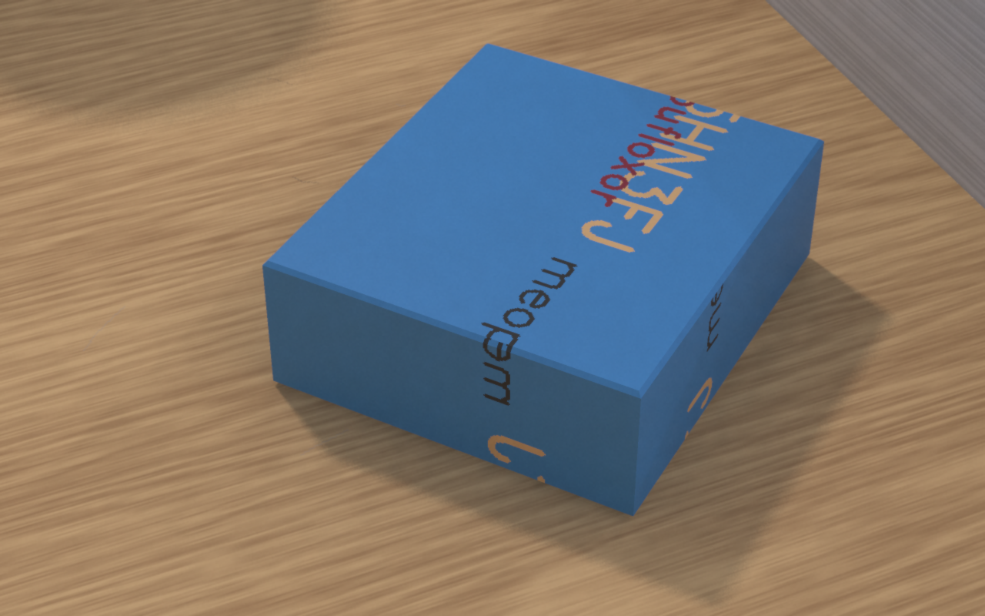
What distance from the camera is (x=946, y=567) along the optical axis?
0.33 m

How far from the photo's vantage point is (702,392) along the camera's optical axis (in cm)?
35.3

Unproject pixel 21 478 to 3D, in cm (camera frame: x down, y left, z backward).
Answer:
(3.0, 8.3, -34.6)

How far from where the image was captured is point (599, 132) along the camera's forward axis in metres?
0.38

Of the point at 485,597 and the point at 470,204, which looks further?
the point at 470,204

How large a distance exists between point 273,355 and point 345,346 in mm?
18

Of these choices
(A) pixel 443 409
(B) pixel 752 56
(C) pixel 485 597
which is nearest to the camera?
(C) pixel 485 597

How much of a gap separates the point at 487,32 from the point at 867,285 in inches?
4.75

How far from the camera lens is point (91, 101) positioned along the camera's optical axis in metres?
0.44

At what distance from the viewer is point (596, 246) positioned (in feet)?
1.15

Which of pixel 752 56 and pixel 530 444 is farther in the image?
pixel 752 56

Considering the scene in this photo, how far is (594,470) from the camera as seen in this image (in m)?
0.34

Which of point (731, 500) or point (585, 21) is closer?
point (731, 500)

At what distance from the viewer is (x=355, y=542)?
1.097 ft

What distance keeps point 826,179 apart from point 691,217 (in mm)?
69

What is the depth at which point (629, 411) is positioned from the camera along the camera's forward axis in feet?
1.06

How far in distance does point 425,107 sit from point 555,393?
3.16 inches

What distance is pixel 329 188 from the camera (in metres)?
0.41

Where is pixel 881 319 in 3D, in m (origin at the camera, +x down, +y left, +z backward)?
(0.002, -0.075, -0.380)

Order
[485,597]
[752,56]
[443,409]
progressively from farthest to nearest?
[752,56], [443,409], [485,597]

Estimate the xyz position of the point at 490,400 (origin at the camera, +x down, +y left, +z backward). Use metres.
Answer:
(0.016, 0.000, -0.339)

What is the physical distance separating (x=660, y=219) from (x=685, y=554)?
0.06 m

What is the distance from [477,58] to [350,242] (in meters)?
0.07
